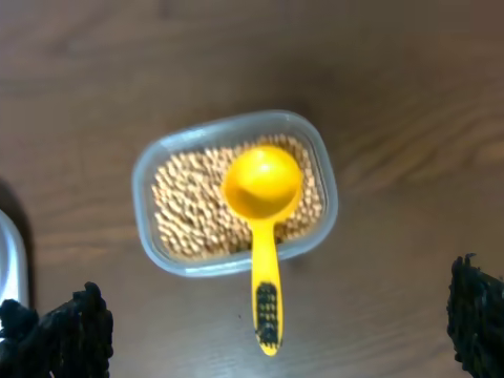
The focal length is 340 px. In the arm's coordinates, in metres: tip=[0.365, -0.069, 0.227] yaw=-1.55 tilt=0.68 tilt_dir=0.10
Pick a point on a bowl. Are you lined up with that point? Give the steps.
Bowl: at (229, 131)
Spot straight below the gripper: (280, 289)
Gap right in the image ≈ -0.043 m
Gap up in the image ≈ 0.127 m
Image right, in the arm's axes = (cos(yaw), sin(yaw)) = (cos(-1.55), sin(-1.55)) = (0.021, -1.000)
Image up, in the arm's axes = (-sin(yaw), cos(yaw)) = (1.000, 0.021)
Move = gap right × image right + gap up × image up = -0.043 × (0.021, -1.000) + 0.127 × (1.000, 0.021) = (0.126, 0.046) m
Target = tip + move = (0.365, -0.069) + (0.126, 0.046) = (0.491, -0.023) m
Length of the move = √(0.126² + 0.046²) = 0.134 m
Lined up (within 0.02 m)? 0.134 ≥ 0.02, so no
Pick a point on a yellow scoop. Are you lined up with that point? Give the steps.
Yellow scoop: at (261, 188)
Spot straight below the gripper: (280, 289)
Gap right in the image ≈ -0.016 m
Gap up in the image ≈ 0.080 m
Image right, in the arm's axes = (cos(yaw), sin(yaw)) = (cos(-1.55), sin(-1.55)) = (0.021, -1.000)
Image up, in the arm's axes = (-sin(yaw), cos(yaw)) = (1.000, 0.021)
Move = gap right × image right + gap up × image up = -0.016 × (0.021, -1.000) + 0.080 × (1.000, 0.021) = (0.080, 0.018) m
Target = tip + move = (0.365, -0.069) + (0.080, 0.018) = (0.445, -0.051) m
Length of the move = √(0.080² + 0.018²) = 0.082 m
Lined up (within 0.02 m)? 0.082 ≥ 0.02, so no
